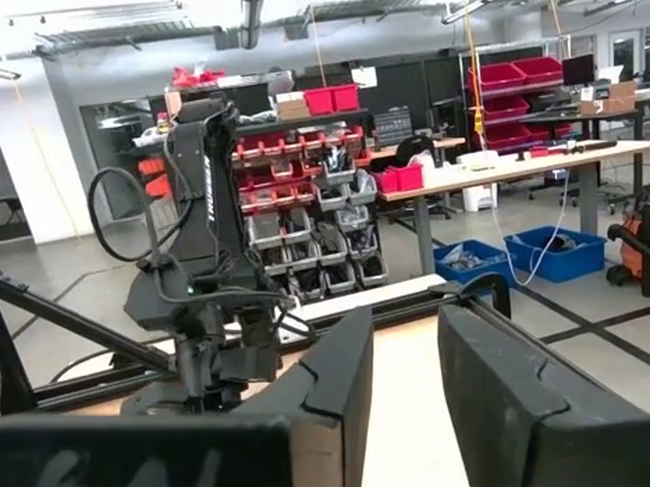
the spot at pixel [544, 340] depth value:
201 centimeters.
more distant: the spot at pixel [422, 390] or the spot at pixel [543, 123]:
The spot at pixel [543, 123].
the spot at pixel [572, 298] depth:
234 centimeters.
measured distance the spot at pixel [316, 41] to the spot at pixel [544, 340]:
411 centimeters.
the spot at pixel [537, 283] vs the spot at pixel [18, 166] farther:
The spot at pixel [18, 166].
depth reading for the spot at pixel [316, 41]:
494 centimeters.
